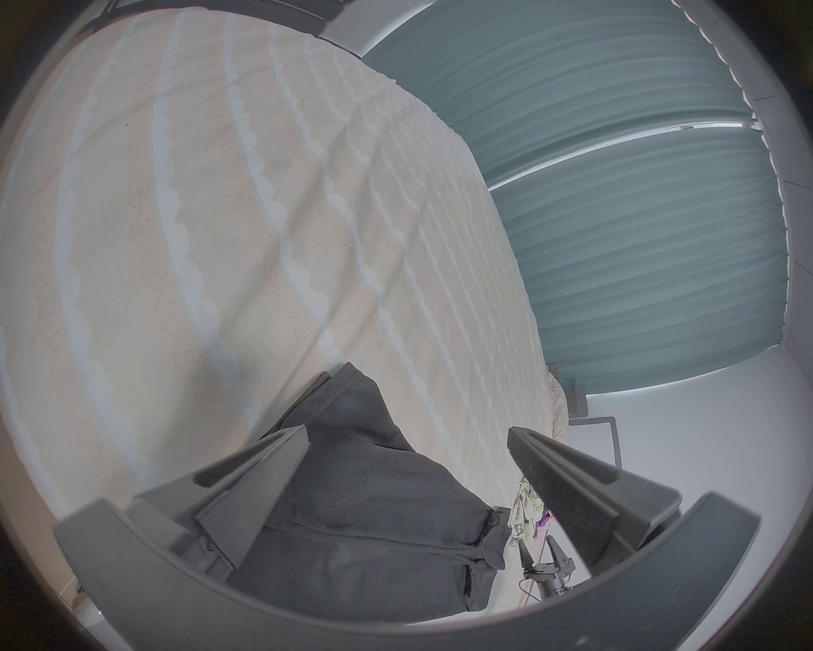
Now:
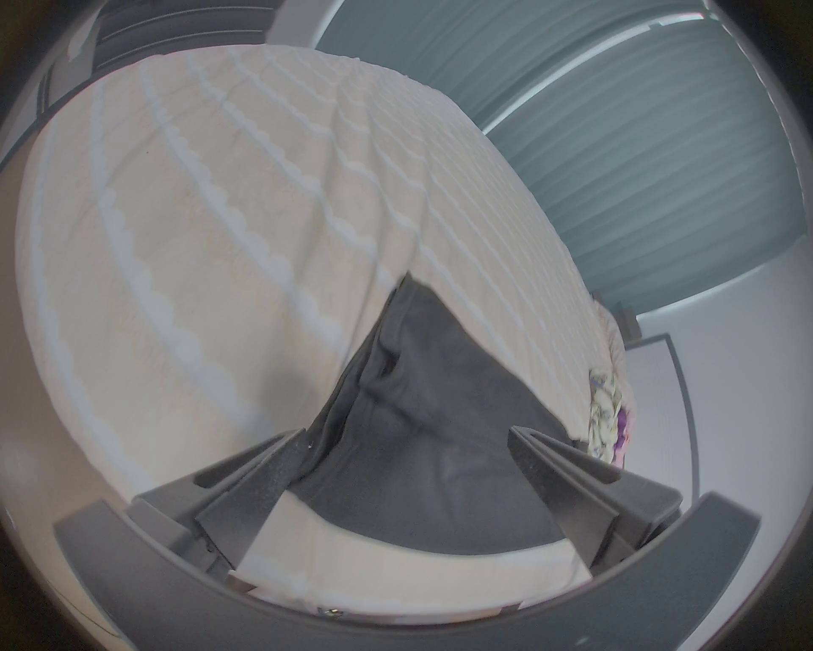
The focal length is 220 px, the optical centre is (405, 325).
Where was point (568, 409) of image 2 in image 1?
[495, 486]
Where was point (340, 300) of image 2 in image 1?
[266, 366]
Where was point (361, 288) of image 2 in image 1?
[294, 354]
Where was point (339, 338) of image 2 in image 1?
[254, 409]
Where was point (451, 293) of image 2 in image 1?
[398, 367]
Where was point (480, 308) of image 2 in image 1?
[426, 385]
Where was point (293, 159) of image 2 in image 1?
[269, 178]
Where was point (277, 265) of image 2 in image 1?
[205, 311]
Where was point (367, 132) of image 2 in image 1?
[367, 165]
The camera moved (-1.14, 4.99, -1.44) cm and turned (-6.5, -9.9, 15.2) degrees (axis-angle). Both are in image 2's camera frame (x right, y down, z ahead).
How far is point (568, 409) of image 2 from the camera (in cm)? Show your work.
In image 1: (495, 486)
Lens distortion: too large to triangulate
Estimated depth ~ 37.9 cm
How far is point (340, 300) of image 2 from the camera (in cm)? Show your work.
In image 1: (266, 366)
Lens distortion: too large to triangulate
Estimated depth ~ 16.1 cm
